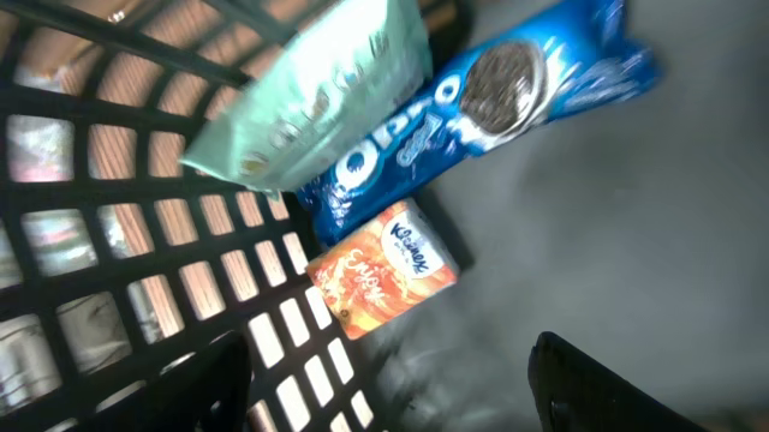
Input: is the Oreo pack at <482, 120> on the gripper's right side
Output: Yes.
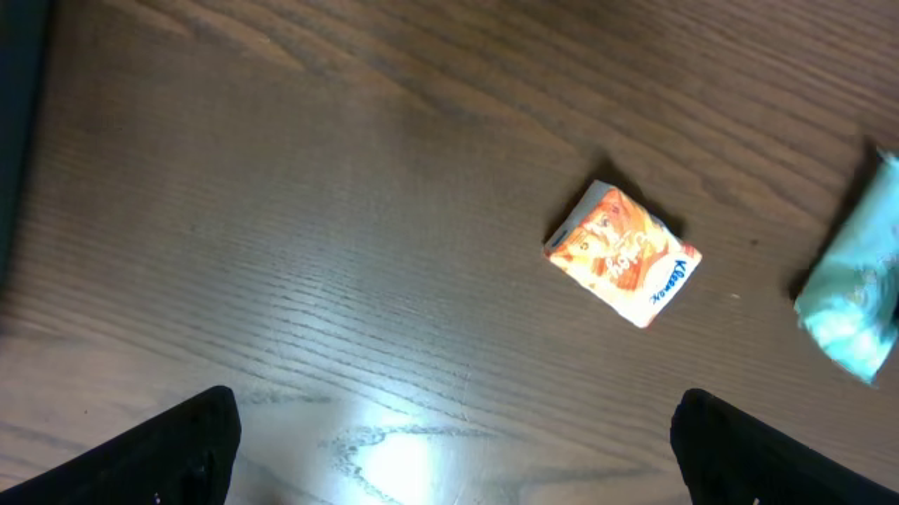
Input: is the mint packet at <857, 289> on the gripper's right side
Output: Yes.
